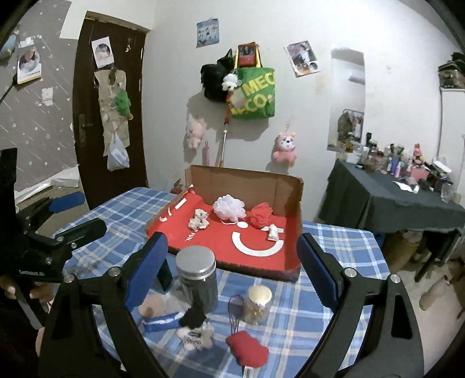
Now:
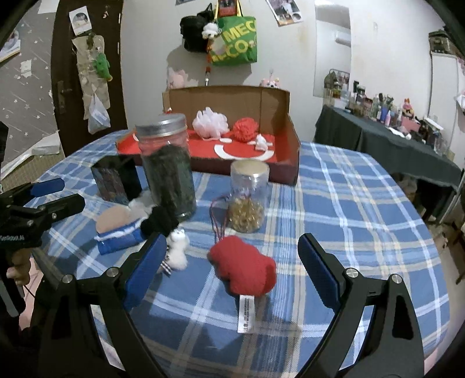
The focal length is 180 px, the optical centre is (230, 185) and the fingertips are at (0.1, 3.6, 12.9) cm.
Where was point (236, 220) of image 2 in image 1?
[246, 317]
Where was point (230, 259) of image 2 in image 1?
[240, 346]
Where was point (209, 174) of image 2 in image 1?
[228, 271]
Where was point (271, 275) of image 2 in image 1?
[265, 356]
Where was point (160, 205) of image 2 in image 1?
[193, 305]
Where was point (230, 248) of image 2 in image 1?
[241, 339]
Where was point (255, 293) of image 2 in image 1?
[254, 365]
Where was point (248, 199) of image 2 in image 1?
[256, 308]
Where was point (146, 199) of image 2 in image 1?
[178, 293]
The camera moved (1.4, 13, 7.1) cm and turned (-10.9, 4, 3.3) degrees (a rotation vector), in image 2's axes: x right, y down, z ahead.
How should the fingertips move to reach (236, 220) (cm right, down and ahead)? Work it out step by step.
Match in image 1: (246, 317)
Lens distortion: too large to triangulate
Estimated depth ≈ 20.6 cm
Right of the camera = (x - centre x) * depth / focal length = (236 - 230) * 20.6 / 180 = 0.7 cm
Down from the camera = (y - centre y) * depth / focal length = (220 - 185) * 20.6 / 180 = 4.0 cm
Offset = (right, down, depth) - fingertips = (0.7, 4.0, 20.6) - (0.1, 3.6, 12.9) = (0.6, 0.4, 7.7) cm
Between the fingers? no
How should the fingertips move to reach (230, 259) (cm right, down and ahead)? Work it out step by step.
Match in image 1: (240, 346)
Lens distortion: too large to triangulate
Estimated depth ≈ 14.9 cm
Right of the camera ≈ 0.0 cm
Down from the camera ≈ 6.5 cm
Offset = (right, down, depth) - fingertips = (0.0, 6.5, 14.9) - (0.1, 3.6, 12.9) = (-0.1, 2.9, 2.0) cm
Between the fingers? no
